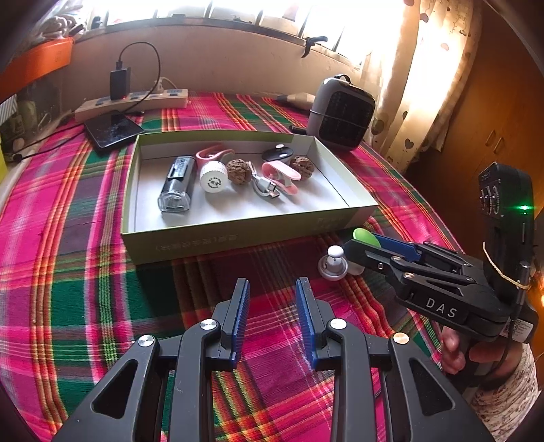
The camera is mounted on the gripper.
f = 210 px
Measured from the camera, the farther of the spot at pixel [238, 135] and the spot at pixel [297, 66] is the spot at pixel [297, 66].
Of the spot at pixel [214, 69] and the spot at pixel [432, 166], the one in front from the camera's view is the spot at pixel [214, 69].
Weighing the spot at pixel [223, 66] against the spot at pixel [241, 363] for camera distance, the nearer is the spot at pixel [241, 363].
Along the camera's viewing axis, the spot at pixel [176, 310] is 12.1 cm out.
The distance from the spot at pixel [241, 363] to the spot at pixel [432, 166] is 113.6 cm.
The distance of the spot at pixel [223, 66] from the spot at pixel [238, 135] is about 38.5 cm.
